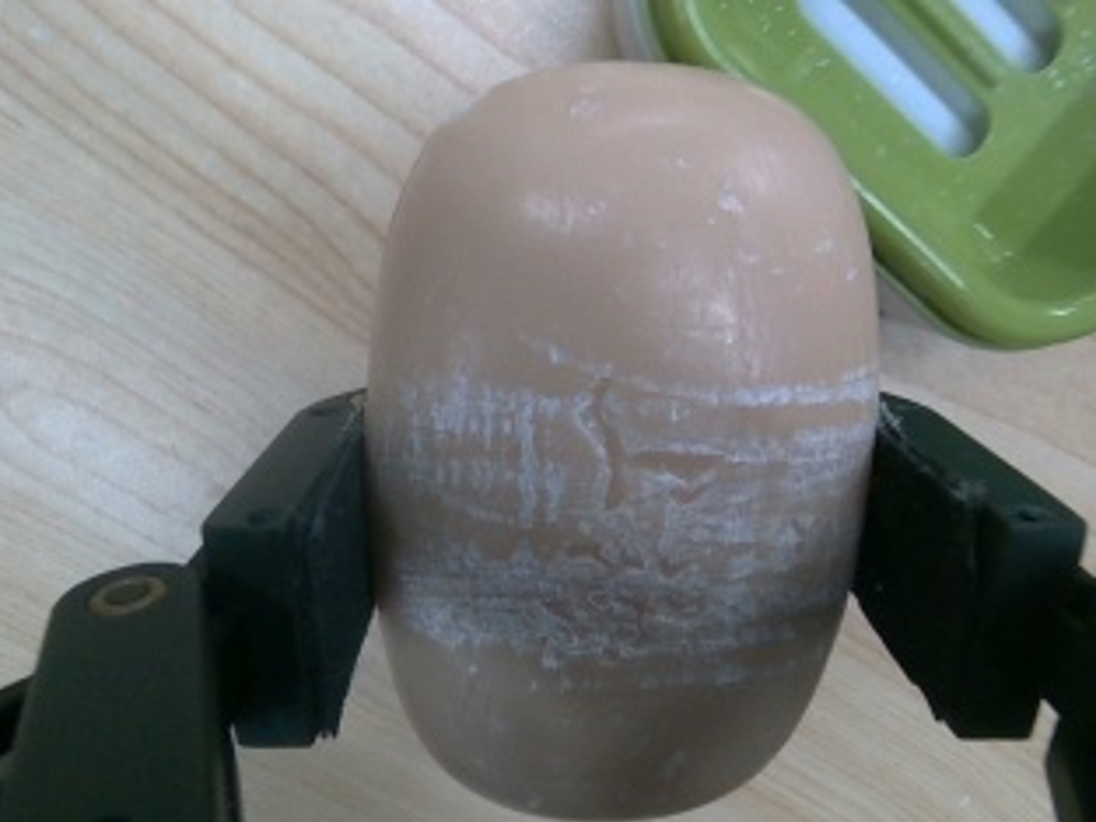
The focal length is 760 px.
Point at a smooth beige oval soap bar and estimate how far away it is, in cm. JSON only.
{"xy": [621, 390], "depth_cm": 6.6}
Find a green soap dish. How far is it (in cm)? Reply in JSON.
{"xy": [1059, 131], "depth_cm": 13.2}
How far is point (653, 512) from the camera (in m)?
0.069
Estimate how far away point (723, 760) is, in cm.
7.9
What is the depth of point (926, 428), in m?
0.085
